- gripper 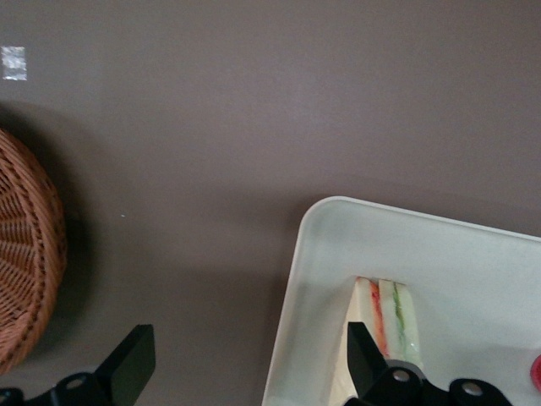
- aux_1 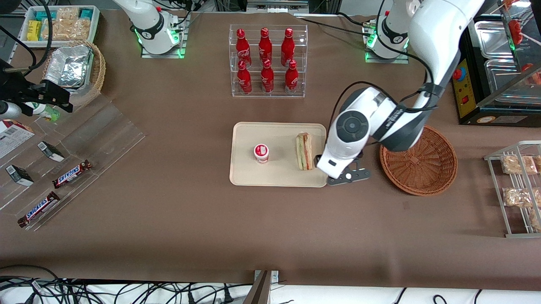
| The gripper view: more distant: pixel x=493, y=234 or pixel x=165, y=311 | Pixel x=165, y=311. |
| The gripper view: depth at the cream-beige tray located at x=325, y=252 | 11.8 inches. |
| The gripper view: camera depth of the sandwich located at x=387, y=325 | 10.6 inches. |
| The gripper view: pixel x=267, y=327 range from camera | 12.7 inches. |
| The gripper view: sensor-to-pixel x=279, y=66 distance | 11.1 inches. |
